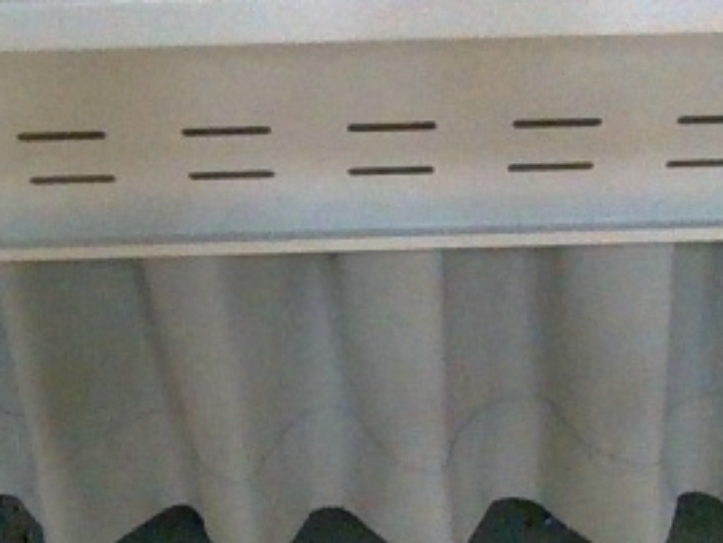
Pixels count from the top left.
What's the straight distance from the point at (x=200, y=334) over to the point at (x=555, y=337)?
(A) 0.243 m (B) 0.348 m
A
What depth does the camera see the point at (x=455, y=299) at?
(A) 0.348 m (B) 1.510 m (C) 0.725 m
C
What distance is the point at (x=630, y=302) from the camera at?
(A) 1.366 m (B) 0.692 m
B
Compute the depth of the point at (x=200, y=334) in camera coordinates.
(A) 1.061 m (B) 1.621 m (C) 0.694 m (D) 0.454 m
C
